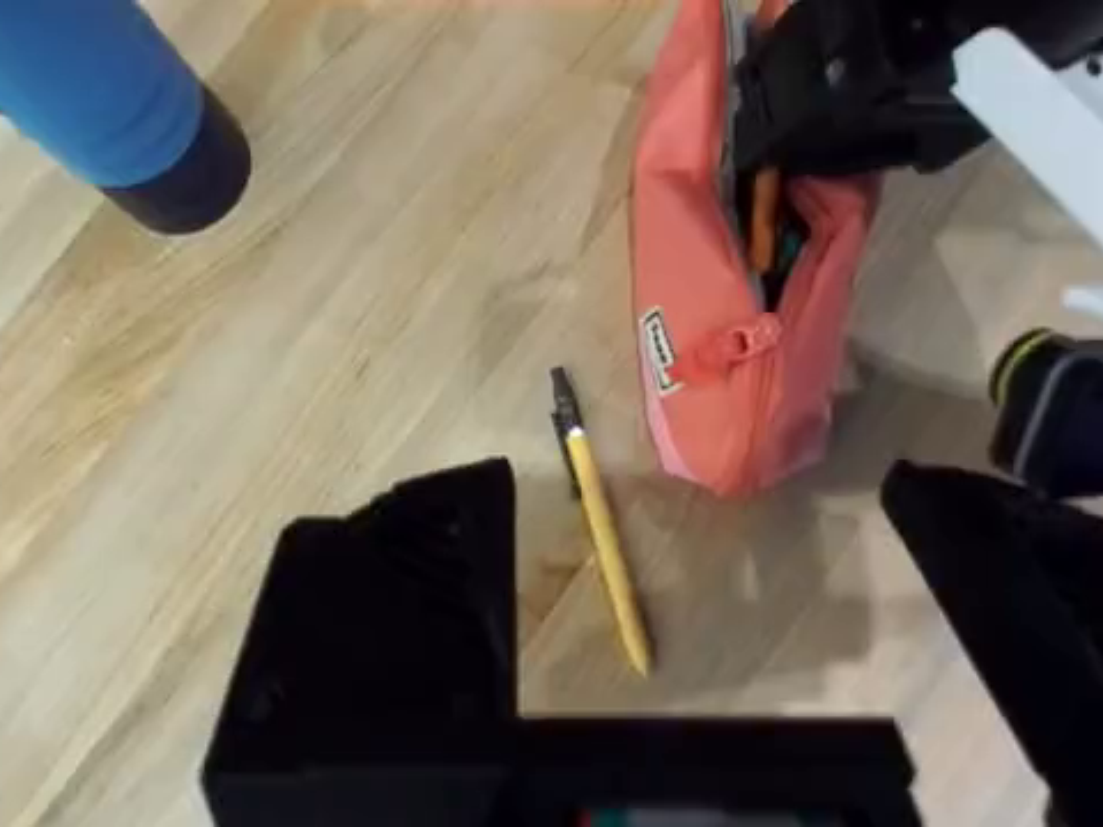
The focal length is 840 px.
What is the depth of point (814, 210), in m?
0.332
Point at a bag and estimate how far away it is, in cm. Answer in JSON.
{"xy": [738, 352], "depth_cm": 31.7}
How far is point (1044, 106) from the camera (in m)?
0.219
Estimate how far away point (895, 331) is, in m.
0.400
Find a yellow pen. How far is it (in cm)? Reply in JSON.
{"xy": [566, 400], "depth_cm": 40.1}
